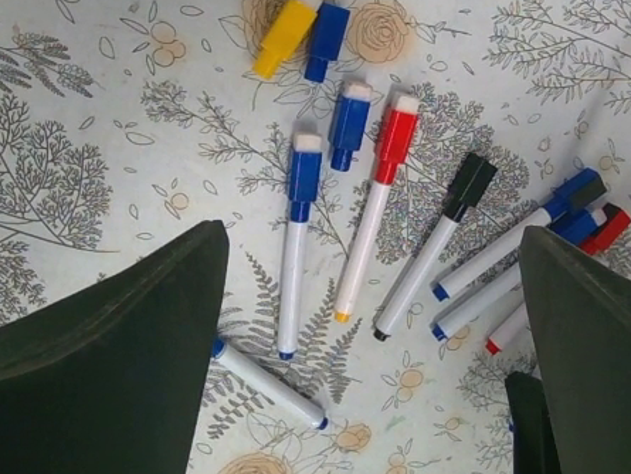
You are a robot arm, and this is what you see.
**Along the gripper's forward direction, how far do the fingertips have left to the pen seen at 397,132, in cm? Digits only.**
10.6

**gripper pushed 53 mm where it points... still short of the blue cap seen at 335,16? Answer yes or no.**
Yes.

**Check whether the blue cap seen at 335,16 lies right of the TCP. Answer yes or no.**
No.

